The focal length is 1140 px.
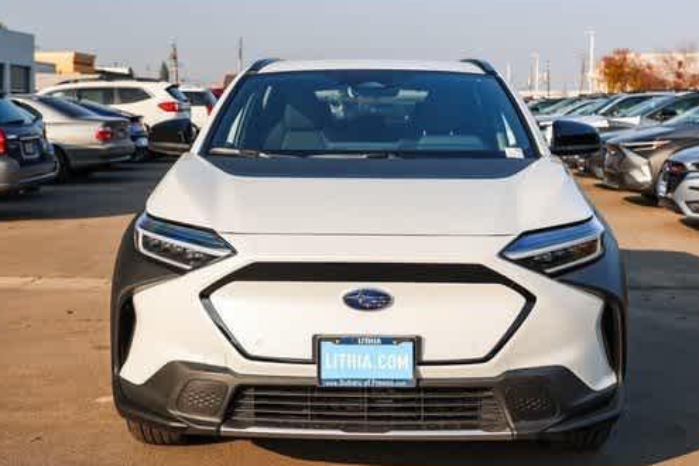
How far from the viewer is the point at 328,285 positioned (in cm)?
383

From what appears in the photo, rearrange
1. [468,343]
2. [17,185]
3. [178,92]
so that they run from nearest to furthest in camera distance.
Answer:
1. [468,343]
2. [17,185]
3. [178,92]

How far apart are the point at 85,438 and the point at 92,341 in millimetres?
1902

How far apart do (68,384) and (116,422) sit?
768mm

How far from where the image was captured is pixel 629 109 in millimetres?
22675

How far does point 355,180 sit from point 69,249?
6.65 meters

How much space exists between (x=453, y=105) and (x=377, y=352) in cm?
205

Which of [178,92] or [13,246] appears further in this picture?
[178,92]

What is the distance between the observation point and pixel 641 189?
14.4 meters

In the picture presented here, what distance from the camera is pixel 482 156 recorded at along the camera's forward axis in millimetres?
5012

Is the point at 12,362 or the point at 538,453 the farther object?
the point at 12,362

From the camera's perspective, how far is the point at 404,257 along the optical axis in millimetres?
3842

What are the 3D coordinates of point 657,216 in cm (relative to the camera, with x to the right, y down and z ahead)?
(368, -19, 1359)

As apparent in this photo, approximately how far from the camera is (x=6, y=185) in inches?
494

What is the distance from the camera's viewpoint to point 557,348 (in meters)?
3.88

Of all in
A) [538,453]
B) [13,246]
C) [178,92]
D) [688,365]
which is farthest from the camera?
[178,92]

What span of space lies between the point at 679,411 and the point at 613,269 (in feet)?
4.48

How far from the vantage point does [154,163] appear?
80.4ft

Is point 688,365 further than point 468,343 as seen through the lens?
Yes

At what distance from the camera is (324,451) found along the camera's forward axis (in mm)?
4585

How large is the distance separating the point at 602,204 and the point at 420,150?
35.1 feet

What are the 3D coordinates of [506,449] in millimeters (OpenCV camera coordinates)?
(632, 874, 4602)

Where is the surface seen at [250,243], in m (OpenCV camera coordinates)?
(-0.34, 0.04, 3.91)
